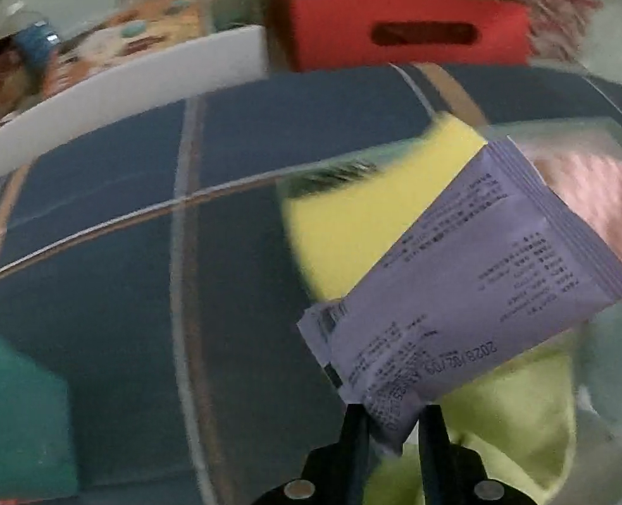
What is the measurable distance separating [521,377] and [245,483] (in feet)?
0.468

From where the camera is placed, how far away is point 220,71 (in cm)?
39.0

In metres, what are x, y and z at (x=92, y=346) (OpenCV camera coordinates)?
(-0.141, 0.052, 0.214)

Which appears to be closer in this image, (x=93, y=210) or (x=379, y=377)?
(x=379, y=377)

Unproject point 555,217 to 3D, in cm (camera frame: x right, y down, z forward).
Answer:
(4.2, -0.8, 5.9)

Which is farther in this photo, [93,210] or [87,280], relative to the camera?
[93,210]

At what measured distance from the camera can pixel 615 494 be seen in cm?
11.8

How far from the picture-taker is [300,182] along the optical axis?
227mm

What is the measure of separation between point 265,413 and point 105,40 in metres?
0.525

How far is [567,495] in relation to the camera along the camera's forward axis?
136 mm

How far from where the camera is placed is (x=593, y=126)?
0.873 feet

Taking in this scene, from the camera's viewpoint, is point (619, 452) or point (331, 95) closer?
point (619, 452)

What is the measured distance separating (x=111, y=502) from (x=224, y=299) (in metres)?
0.136

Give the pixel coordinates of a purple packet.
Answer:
(471,298)

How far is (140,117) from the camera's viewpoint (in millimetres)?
353

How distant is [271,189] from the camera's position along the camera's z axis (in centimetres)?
26.9

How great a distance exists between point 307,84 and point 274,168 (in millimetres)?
124

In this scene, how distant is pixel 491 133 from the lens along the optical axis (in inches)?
9.91
